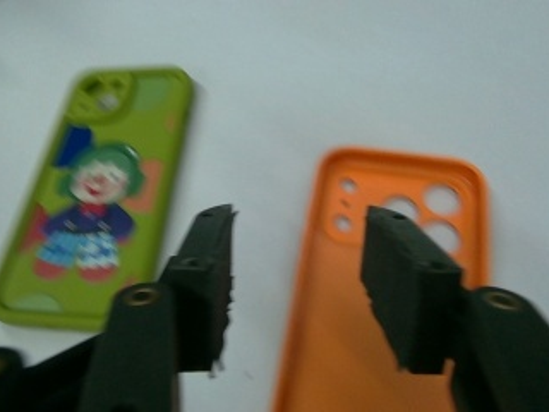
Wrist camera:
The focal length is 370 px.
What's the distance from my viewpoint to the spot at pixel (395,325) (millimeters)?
82
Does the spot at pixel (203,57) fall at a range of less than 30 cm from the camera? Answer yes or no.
Yes.
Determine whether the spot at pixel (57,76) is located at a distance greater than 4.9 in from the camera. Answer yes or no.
Yes.
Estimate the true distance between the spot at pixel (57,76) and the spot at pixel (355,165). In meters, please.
0.207
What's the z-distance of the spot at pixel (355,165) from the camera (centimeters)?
18.4
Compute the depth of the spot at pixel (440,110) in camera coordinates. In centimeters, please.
19.2
